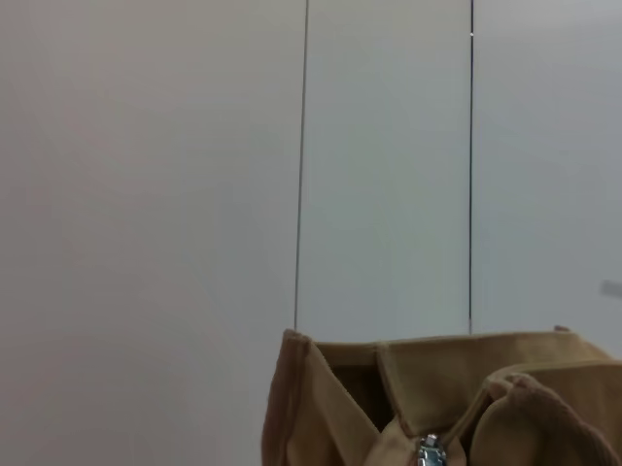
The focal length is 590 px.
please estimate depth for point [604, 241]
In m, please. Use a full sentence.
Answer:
From the lens, point [604, 241] is about 0.884 metres away.
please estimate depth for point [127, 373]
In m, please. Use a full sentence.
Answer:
From the lens, point [127, 373] is about 0.462 metres away.
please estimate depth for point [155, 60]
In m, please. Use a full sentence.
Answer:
From the lens, point [155, 60] is about 0.473 metres away.
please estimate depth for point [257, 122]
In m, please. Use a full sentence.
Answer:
From the lens, point [257, 122] is about 0.571 metres away.
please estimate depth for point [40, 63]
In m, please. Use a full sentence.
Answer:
From the lens, point [40, 63] is about 0.398 metres away.
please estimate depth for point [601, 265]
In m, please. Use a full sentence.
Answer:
From the lens, point [601, 265] is about 0.889 metres away.
